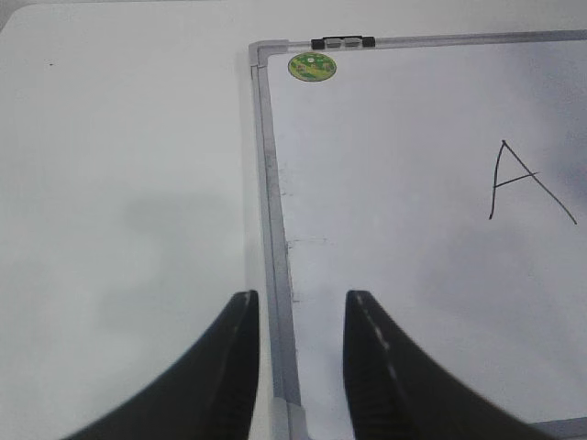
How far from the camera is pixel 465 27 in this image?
56.4cm

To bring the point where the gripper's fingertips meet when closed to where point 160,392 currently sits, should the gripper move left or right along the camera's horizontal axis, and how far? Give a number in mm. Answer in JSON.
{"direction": "left", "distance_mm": 24}

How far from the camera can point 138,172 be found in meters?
0.406

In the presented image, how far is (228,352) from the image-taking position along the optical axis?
0.281 feet

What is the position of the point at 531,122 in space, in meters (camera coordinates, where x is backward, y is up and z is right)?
(-0.457, 0.083, 0.239)

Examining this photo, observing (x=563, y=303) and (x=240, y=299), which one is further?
(x=563, y=303)

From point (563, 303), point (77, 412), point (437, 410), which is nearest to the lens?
point (437, 410)

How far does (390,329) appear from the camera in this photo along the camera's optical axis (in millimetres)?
95

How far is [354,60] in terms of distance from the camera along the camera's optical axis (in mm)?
517

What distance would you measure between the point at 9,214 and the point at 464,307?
368 millimetres

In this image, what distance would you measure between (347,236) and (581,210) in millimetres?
205

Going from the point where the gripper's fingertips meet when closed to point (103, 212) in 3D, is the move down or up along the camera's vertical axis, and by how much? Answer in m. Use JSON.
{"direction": "up", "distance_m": 0.029}

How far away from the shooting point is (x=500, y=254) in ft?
1.182

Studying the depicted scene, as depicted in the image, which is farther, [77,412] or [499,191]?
[499,191]

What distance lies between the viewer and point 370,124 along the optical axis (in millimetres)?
451

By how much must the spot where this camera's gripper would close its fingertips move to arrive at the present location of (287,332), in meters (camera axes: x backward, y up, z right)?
(-0.197, -0.054, -0.007)

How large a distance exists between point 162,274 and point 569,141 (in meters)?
0.396

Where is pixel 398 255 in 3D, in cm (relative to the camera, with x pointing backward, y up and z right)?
(-35.7, -4.0, 8.3)

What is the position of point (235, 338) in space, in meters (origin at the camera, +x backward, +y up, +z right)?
(-0.090, -0.027, -0.012)

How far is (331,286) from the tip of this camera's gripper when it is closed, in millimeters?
223

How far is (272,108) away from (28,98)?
24.8cm

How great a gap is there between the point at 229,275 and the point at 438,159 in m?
0.222

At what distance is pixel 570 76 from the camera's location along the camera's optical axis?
505 millimetres

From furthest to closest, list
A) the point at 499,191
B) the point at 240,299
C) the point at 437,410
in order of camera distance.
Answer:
the point at 499,191, the point at 240,299, the point at 437,410

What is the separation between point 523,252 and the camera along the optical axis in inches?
14.25

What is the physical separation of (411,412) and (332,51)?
0.506 m

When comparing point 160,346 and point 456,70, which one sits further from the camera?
point 456,70
